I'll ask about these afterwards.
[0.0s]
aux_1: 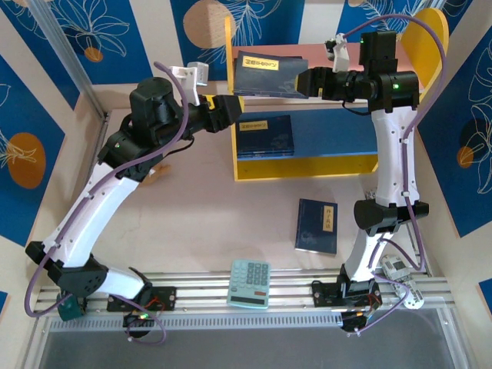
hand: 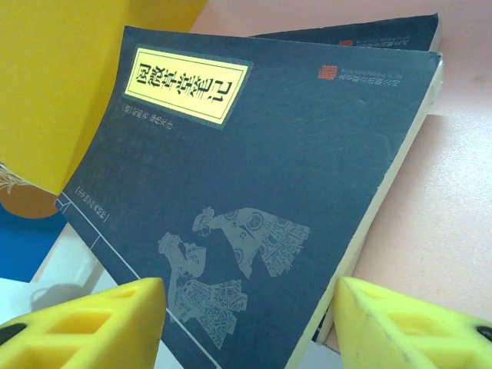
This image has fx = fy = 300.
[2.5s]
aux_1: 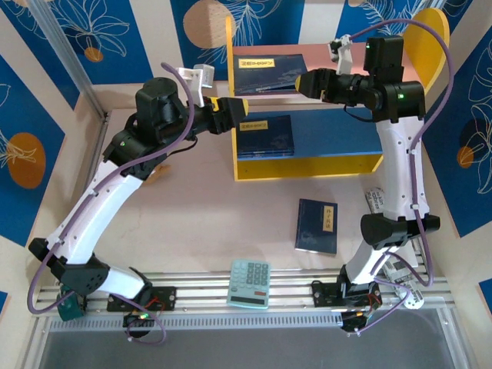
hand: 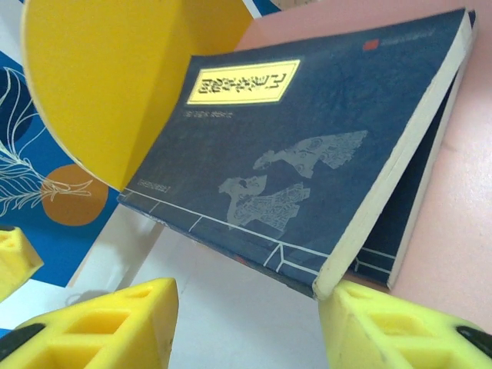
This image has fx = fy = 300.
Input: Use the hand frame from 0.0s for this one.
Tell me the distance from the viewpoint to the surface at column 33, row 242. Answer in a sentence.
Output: The camera is 73.4 cm from the surface at column 33, row 242.
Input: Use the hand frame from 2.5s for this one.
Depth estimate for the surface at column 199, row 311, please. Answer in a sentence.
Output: The camera is 66.3 cm from the surface at column 199, row 311.
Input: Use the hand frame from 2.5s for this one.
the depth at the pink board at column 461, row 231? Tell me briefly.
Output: 10.7 cm, roughly.
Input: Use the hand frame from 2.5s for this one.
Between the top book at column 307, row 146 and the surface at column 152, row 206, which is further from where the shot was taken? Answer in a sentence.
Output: The surface at column 152, row 206 is the more distant one.
